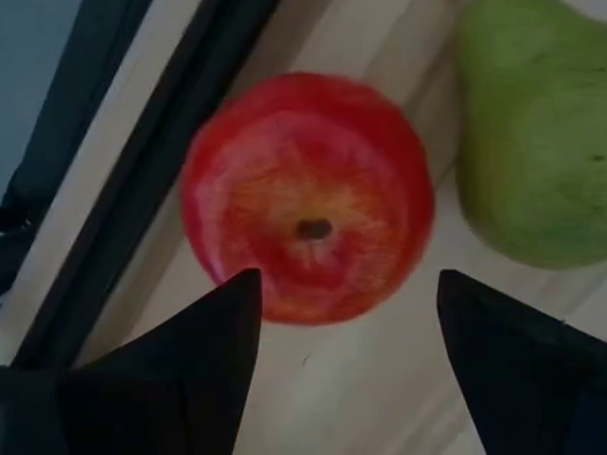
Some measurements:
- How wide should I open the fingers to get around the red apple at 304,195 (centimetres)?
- 6.8 cm.
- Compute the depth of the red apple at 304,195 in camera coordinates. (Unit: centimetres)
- 10.9 cm.
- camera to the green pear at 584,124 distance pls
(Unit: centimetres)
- 10.5 cm.
